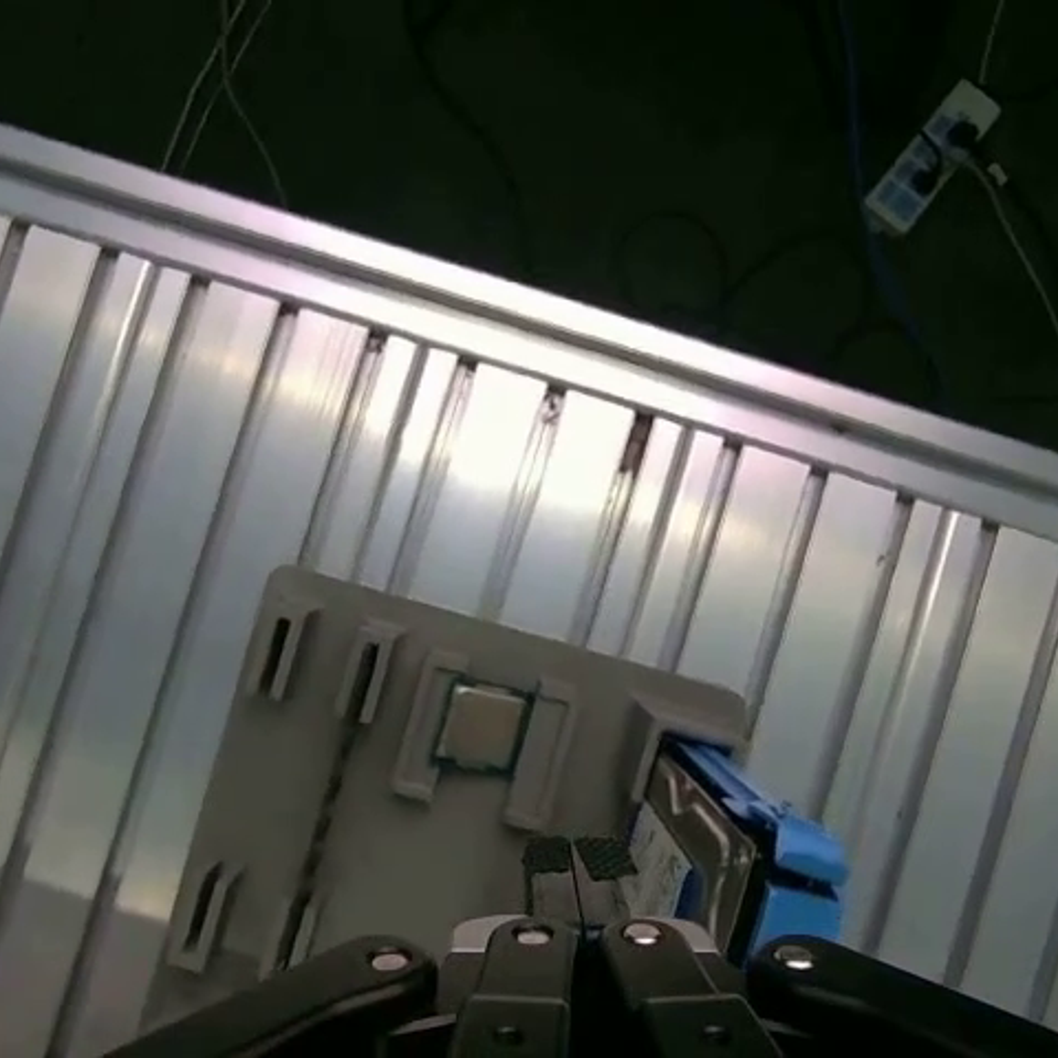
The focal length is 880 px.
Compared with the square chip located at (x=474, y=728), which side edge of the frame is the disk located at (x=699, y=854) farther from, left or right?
Left
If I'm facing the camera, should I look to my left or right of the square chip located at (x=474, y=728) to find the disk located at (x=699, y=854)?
Left
